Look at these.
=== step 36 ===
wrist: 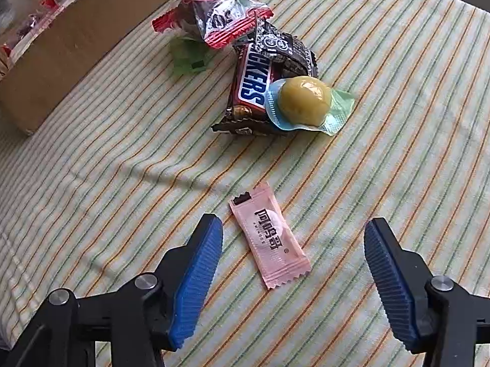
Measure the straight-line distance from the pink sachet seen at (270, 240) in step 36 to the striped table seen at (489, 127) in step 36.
132 millimetres

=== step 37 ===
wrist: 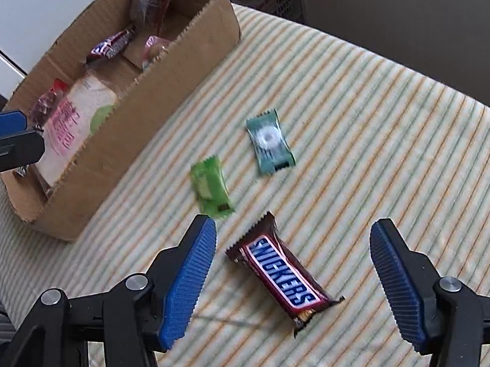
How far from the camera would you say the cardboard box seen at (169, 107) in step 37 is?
253 millimetres or so.

